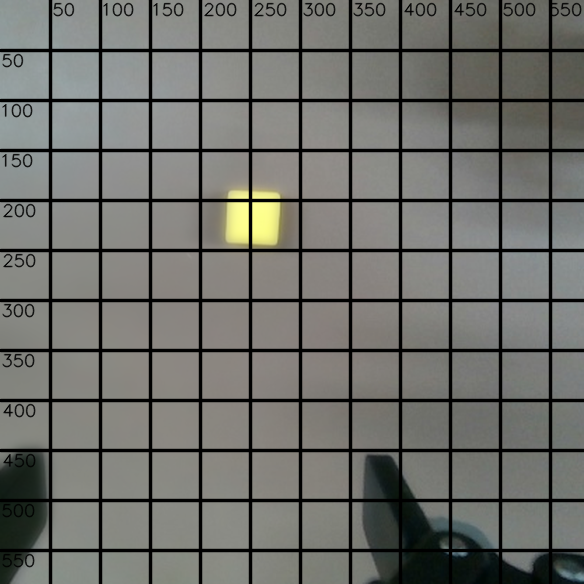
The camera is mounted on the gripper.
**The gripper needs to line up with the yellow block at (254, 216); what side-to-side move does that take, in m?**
Right by 0.022 m.

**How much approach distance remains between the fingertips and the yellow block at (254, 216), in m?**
0.371 m.

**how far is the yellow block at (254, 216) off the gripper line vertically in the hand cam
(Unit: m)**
Up by 0.070 m.

